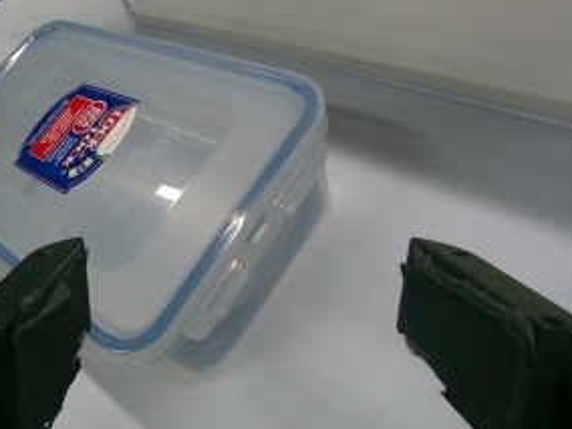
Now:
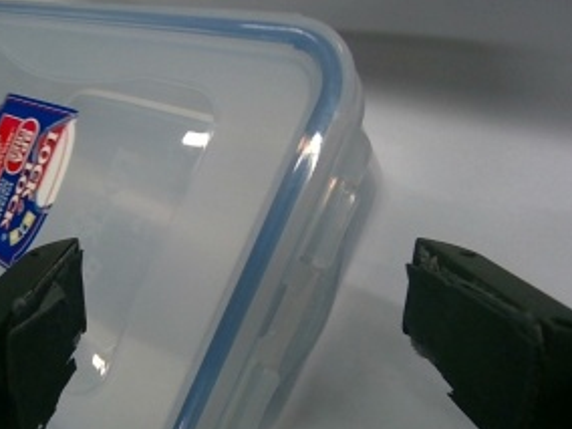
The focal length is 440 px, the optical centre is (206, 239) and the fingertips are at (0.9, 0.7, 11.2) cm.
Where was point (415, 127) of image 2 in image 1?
[356, 168]
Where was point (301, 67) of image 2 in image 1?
[294, 101]
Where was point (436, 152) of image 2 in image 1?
[367, 185]
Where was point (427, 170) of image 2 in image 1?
[360, 196]
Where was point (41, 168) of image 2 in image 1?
[104, 132]
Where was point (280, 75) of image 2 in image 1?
[280, 104]
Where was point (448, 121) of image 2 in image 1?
[376, 168]
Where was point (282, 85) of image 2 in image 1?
[281, 110]
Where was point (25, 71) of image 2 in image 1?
[97, 71]
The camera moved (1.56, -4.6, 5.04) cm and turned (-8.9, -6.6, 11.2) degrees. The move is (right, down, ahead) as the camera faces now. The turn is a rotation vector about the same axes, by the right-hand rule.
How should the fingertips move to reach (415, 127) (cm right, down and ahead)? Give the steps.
Same point in image 1: (356, 168)
Lens distortion: small
Corrected for the turn = (356, 168) rotated by (8.9, 6.6, -11.2) degrees = (398, 54)
Shift in y = 54 - 127 = -73 px
Pixels from centre = 54 - 239 = -185 px
Depth = (focal length * move down - pixels from centre * move ahead) / shift = (440 * (-4.6) - (-185) * 5.04) / (-73) = (-2024 - (-932.4)) / (-73) = -1091.6 / (-73) = 15.0 cm
Right of the camera = (x - centre x) * depth / focal length = (415 - 206) * 15.0 / 440 = 7.1 cm
Down from the camera = (y - centre y) * depth / focal length = (127 - 239) * 15.0 / 440 = -3.8 cm
Offset = (right, down, depth) - fingertips = (7.1, -3.8, 15.0) - (0.9, 0.7, 11.2) = (6.2, -4.5, 3.8) cm
Between the fingers? no
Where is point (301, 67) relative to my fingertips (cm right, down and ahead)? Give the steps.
Same point in image 1: (294, 101)
Lens distortion: small
Corrected for the turn = (294, 101) rotated by (8.9, 6.6, -11.2) degrees = (317, -5)
Shift in y = -5 - 67 = -72 px
Pixels from centre = -5 - 239 = -244 px
Depth = (focal length * move down - pixels from centre * move ahead) / shift = (440 * (-4.6) - (-244) * 5.04) / (-72) = (-2024 - (-1229.76)) / (-72) = -794.24 / (-72) = 11.0 cm
Right of the camera = (x - centre x) * depth / focal length = (301 - 206) * 11.0 / 440 = 2.4 cm
Down from the camera = (y - centre y) * depth / focal length = (67 - 239) * 11.0 / 440 = -4.3 cm
Offset = (right, down, depth) - fingertips = (2.4, -4.3, 11.0) - (0.9, 0.7, 11.2) = (1.5, -5.0, -0.2) cm
Between the fingers? no
